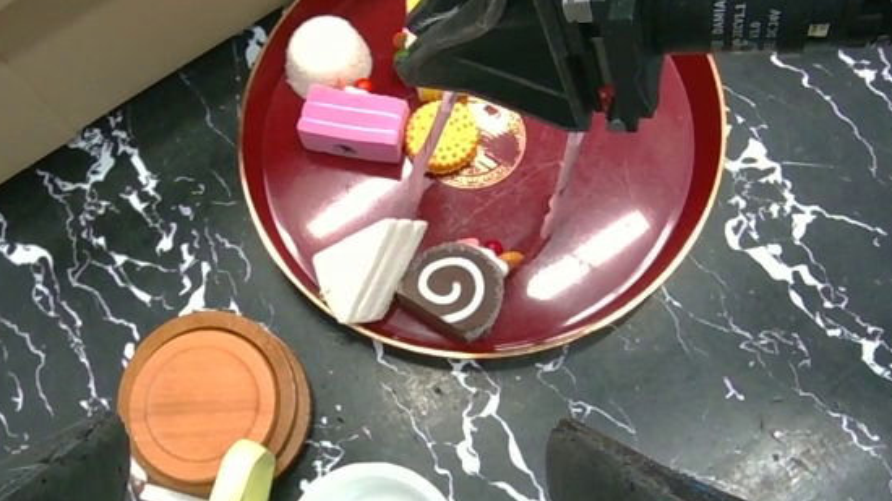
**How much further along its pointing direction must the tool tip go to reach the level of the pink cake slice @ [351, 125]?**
306 mm.

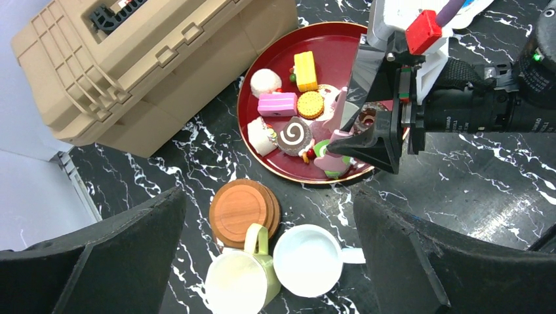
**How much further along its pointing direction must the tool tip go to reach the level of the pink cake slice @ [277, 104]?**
306 mm.

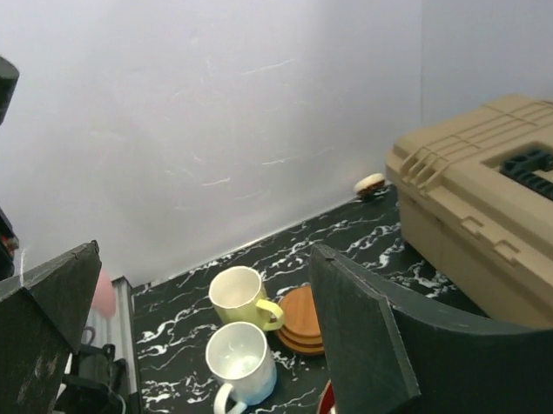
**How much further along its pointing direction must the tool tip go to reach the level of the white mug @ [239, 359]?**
97 mm.

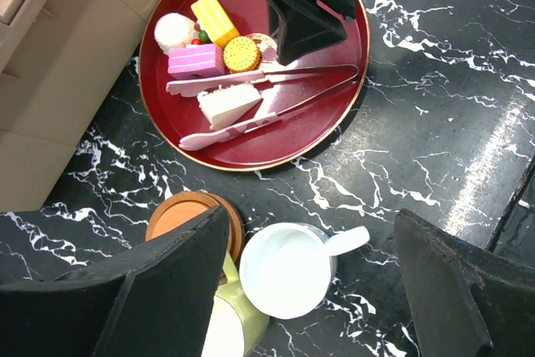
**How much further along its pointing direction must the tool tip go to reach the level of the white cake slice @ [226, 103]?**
237 mm.

